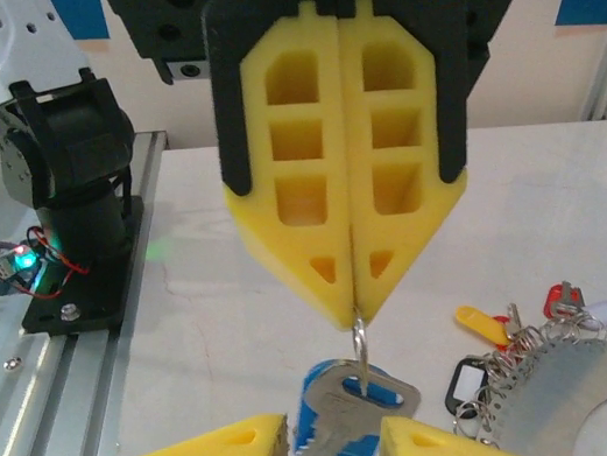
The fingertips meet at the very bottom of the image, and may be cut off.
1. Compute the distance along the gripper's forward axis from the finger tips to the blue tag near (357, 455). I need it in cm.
Roughly 2.3 cm ahead of the tips.
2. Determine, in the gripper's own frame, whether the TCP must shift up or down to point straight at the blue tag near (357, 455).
Go down.
